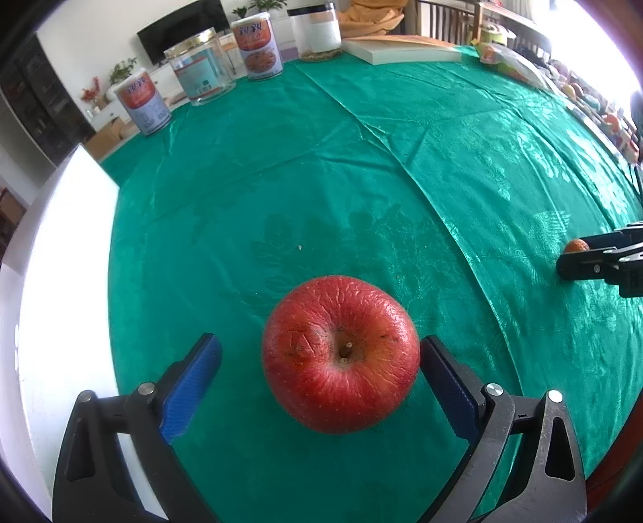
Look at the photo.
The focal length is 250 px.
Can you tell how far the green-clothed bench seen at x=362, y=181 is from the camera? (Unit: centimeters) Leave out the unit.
18.4
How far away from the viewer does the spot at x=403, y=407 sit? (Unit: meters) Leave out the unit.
0.114
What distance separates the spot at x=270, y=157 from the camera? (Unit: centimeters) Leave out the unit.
21.5
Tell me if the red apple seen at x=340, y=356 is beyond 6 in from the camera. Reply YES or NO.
NO
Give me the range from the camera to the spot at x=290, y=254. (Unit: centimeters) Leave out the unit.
16.6
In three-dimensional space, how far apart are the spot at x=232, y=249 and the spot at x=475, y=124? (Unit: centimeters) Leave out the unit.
28.3
